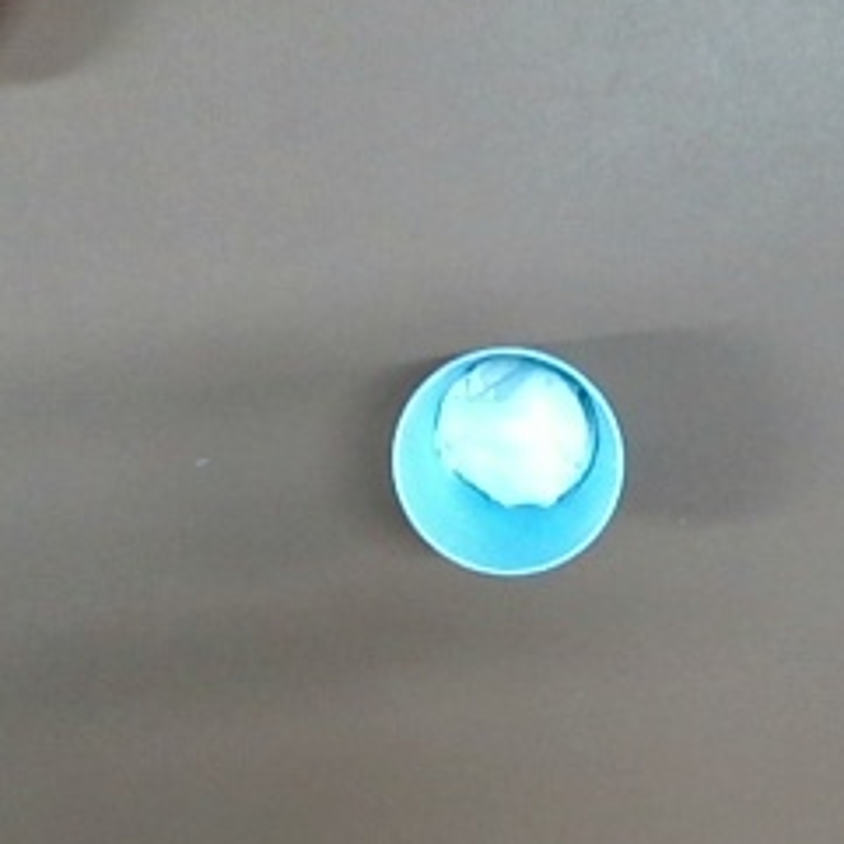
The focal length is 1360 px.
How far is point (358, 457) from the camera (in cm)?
53.2
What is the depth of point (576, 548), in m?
0.490
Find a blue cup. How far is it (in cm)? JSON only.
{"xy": [488, 537], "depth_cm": 50.7}
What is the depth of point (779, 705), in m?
0.556
